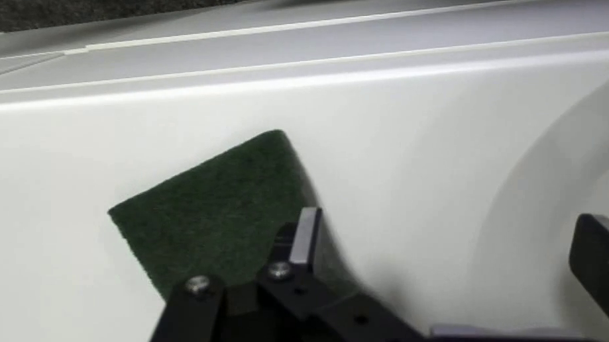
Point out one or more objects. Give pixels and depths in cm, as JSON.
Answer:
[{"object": "towel", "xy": [209, 210], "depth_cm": 25.3}]

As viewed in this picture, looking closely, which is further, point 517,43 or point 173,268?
point 173,268

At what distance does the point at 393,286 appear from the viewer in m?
0.257

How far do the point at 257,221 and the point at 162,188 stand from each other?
0.189 ft

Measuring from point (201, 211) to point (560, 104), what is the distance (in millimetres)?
188

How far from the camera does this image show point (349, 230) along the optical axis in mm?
249

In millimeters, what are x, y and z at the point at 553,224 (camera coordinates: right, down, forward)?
(117, 25, 203)

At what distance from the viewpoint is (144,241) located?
271 mm

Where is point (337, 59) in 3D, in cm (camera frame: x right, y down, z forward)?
(1.9, -6.1, 25.1)

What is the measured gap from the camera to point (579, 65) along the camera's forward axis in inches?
7.40

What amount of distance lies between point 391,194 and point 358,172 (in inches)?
0.83

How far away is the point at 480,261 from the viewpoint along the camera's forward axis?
0.689ft

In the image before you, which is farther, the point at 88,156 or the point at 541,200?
the point at 88,156

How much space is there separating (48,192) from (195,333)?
0.235 metres

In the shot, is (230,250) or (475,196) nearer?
(475,196)

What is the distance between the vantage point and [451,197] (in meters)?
0.226

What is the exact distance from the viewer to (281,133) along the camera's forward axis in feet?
0.764

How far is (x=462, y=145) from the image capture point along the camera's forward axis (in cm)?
21.4
